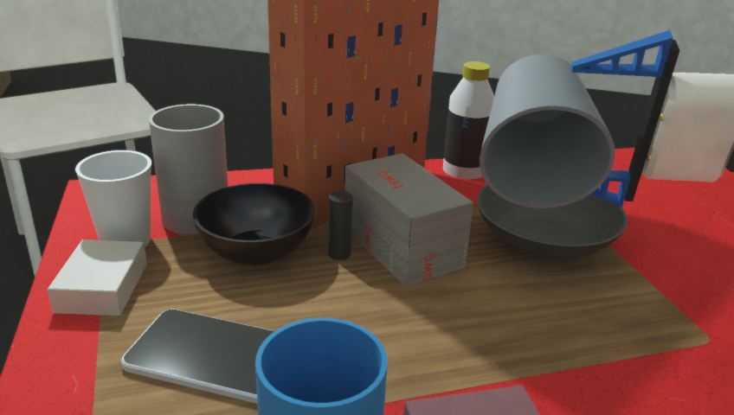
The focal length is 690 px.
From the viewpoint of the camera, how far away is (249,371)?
1.703 ft

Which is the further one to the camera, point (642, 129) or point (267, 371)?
point (642, 129)

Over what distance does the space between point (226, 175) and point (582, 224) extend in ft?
1.230

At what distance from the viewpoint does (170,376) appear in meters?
0.513

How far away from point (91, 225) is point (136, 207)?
0.096 m

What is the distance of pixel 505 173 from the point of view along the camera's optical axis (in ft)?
1.608

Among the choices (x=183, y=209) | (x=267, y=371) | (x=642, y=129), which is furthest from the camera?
(x=183, y=209)

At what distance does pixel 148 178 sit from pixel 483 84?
0.383m

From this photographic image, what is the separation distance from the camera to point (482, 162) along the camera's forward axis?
18.18 inches

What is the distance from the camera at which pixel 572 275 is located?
2.173 ft

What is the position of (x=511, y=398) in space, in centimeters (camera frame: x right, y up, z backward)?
(9.4, -12.4, -45.0)

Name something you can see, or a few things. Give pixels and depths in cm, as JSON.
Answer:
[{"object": "cylinder", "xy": [340, 225], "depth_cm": 64.9}, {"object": "cup", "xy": [545, 139], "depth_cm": 51.7}, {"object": "box", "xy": [98, 277], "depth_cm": 58.5}, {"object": "bowl", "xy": [554, 225], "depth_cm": 73.7}]

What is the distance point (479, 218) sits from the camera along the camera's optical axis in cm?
75.2

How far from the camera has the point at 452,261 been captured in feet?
2.134

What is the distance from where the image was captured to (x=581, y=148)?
0.489m

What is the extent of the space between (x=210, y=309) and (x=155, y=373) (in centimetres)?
9.1

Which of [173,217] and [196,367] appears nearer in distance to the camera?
[196,367]

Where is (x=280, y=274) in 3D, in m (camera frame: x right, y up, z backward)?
(-0.080, -0.062, -0.645)
